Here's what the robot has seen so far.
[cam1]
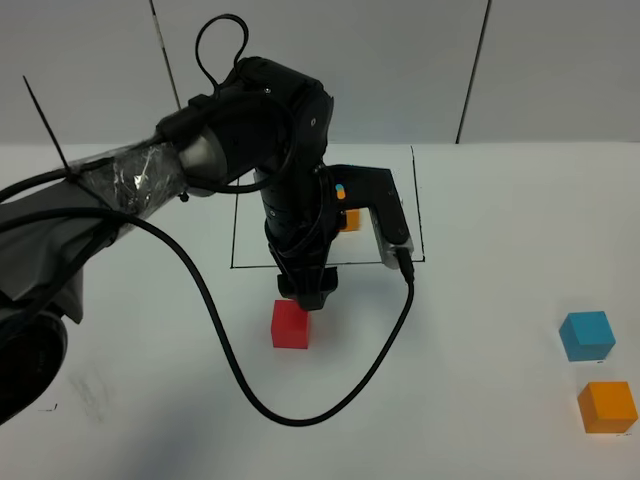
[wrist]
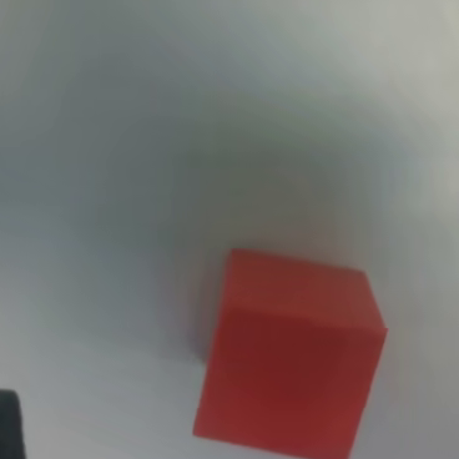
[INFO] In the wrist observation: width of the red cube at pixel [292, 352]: 4.0 centimetres.
